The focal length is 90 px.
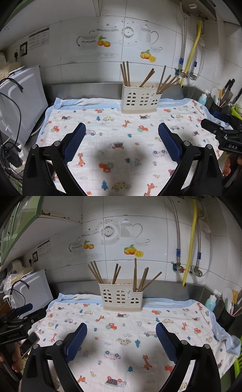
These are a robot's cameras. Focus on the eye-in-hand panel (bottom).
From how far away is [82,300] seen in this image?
0.54m

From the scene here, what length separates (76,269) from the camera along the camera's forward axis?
521 mm

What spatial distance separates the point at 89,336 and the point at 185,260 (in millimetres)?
609

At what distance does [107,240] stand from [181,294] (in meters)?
0.53

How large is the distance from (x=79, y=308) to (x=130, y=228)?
50.7 centimetres

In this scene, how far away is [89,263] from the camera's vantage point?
494 mm

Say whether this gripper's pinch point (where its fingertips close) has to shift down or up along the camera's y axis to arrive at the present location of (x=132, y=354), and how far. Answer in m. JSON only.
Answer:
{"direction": "down", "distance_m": 0.144}

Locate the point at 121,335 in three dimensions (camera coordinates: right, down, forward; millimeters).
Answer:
(1, 138, 331)

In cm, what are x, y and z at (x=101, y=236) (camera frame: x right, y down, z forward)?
(-10.5, -33.0, 40.5)

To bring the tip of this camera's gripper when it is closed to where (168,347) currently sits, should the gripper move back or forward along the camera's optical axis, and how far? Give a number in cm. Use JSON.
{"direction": "back", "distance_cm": 5.3}

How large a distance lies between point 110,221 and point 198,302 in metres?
0.66

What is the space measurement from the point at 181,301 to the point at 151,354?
0.41m

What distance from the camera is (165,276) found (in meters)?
0.47

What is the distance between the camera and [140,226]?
14.07 inches

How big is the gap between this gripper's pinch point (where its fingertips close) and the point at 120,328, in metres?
0.25

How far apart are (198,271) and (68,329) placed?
28.14 inches

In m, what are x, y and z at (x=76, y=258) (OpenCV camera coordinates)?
(-0.266, -0.241, 0.482)

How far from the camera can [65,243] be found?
1.406ft

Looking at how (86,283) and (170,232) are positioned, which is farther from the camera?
(86,283)

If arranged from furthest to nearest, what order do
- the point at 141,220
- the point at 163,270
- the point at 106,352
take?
the point at 163,270
the point at 141,220
the point at 106,352

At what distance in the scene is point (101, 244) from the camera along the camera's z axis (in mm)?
429

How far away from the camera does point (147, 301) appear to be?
50.5cm

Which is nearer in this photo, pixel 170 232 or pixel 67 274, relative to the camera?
pixel 170 232

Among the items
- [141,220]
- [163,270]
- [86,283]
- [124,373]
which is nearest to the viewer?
[124,373]

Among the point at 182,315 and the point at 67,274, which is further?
the point at 67,274

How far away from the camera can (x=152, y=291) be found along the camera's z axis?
51.1 cm

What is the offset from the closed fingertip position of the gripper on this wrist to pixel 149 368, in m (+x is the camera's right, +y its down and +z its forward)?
(0.084, 0.173, 0.080)
